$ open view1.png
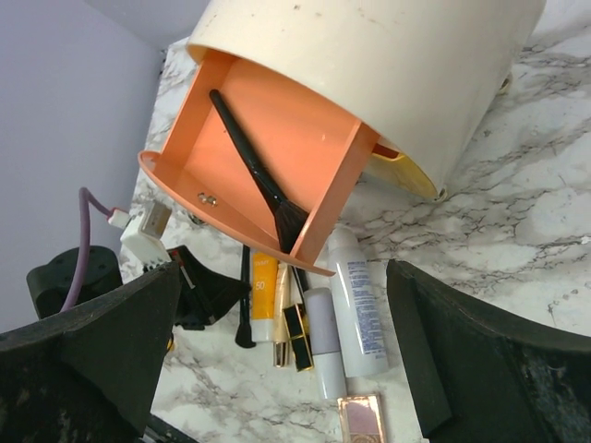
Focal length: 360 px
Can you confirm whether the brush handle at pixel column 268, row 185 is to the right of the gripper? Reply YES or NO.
NO.
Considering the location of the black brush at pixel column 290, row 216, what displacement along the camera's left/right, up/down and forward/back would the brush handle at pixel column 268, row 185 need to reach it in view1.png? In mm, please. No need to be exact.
17 mm to the right; 24 mm down; 23 mm back.
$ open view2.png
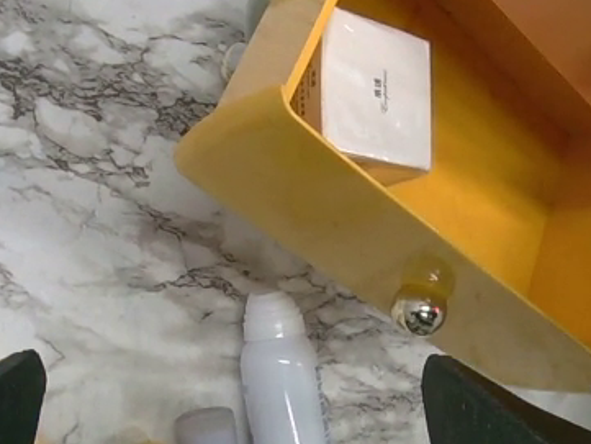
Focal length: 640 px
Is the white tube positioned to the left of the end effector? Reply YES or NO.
NO.
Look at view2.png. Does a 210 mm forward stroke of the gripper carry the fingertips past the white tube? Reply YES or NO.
YES.
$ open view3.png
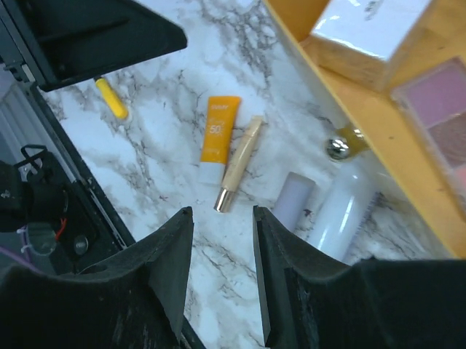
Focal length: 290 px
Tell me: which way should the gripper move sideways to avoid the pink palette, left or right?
Left.
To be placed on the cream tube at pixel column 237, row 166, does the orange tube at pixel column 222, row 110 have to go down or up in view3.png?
Down.
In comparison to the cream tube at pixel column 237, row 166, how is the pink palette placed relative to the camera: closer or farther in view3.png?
Closer.
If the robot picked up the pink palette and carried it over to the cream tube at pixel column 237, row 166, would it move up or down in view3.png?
Down.
